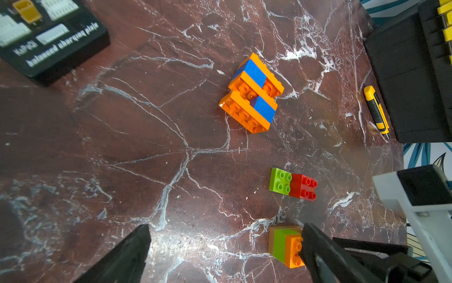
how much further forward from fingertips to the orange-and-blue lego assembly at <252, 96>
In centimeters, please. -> 14.3
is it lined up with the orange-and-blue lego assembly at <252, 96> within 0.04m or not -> No
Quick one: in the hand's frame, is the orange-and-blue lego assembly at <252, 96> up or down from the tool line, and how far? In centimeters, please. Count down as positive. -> -4.5
